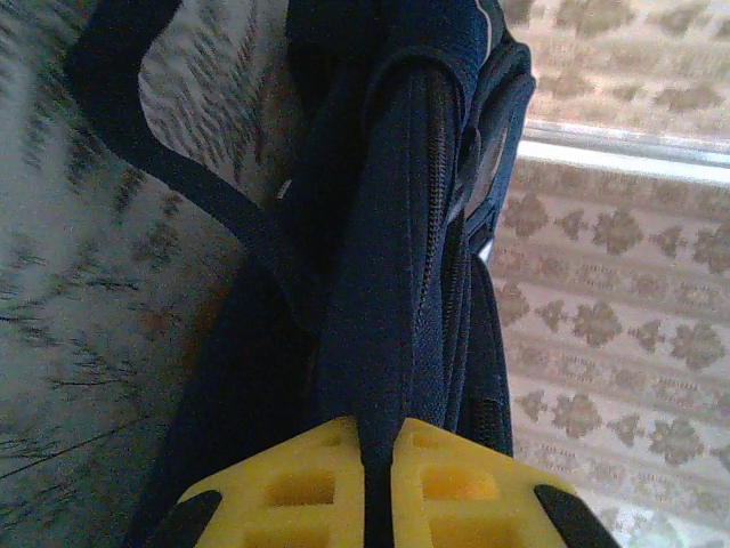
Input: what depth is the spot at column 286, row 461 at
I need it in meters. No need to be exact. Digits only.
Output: 0.07
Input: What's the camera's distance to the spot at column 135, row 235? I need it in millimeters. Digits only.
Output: 147
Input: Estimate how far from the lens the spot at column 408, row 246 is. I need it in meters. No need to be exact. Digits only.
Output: 0.09
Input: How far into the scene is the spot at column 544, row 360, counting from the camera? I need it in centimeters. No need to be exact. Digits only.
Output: 68
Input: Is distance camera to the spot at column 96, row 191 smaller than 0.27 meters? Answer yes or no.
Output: Yes.
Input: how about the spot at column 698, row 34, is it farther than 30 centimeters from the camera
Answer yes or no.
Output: Yes.
